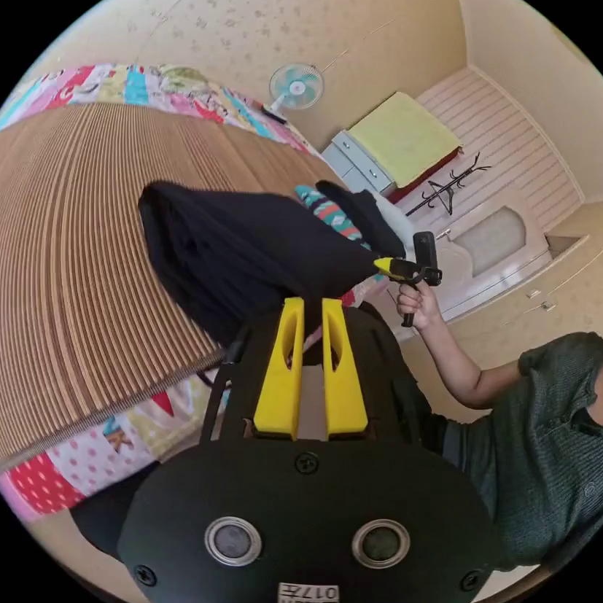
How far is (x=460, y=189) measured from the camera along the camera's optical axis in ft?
6.01

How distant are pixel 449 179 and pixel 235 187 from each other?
2.61 metres

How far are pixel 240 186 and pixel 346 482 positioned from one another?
643mm

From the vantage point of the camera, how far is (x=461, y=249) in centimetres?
207.9

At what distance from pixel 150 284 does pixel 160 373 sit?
0.12 m

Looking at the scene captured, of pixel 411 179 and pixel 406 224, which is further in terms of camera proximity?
pixel 411 179

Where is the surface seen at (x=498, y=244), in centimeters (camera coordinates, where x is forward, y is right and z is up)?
(180.6, 250.6, 74.7)

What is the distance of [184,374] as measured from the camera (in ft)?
0.74

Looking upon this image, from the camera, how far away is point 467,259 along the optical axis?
207.3 cm

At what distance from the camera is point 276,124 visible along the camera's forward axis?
1.15 meters

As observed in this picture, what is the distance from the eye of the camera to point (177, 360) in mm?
226

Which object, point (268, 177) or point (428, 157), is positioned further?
point (428, 157)

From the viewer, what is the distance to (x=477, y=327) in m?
1.13

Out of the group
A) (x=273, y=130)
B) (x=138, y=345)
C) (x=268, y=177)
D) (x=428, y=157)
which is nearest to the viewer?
(x=138, y=345)

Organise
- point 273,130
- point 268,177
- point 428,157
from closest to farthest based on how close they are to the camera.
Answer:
point 268,177
point 273,130
point 428,157

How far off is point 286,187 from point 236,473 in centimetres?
80.0

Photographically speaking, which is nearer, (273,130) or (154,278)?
(154,278)

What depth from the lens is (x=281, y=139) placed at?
100.0 cm

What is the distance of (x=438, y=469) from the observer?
0.04 meters

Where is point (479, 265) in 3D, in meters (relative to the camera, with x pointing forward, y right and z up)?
(2.018, 2.299, 0.476)

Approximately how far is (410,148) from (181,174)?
7.927 ft

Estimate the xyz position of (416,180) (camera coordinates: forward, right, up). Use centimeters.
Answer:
(185.5, 128.0, 138.2)

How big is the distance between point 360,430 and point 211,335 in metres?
0.25
